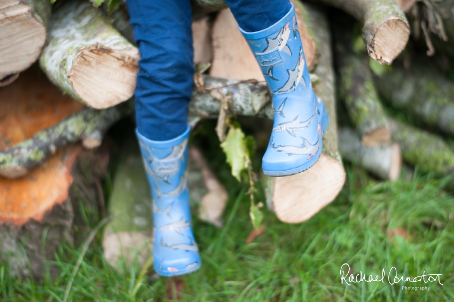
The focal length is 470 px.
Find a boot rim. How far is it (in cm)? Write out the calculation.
Location: (271, 28)
Edges: (246, 38), (294, 14)
Size in pixels = sqrt((294 - 246)**2 + (38 - 14)**2) = 54 px
Real size ~ 7.2 cm
Depth = focal length * real size / size in pixels = 470 * 7.2 / 54 = 62.7 cm
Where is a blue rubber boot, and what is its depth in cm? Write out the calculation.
Location: (289, 98)
Edges: (278, 22), (299, 172)
Size in pixels = sqrt((299 - 278)**2 + (172 - 22)**2) = 151 px
Real size ~ 21.3 cm
Depth = focal length * real size / size in pixels = 470 * 21.3 / 151 = 66.3 cm
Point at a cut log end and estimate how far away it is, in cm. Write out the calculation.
Location: (307, 189)
Edges: (275, 212), (342, 166)
Size in pixels = sqrt((342 - 275)**2 + (212 - 166)**2) = 81 px
Real size ~ 12.2 cm
Depth = focal length * real size / size in pixels = 470 * 12.2 / 81 = 70.8 cm
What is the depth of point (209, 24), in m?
0.821
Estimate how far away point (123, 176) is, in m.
0.926
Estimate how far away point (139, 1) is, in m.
0.690
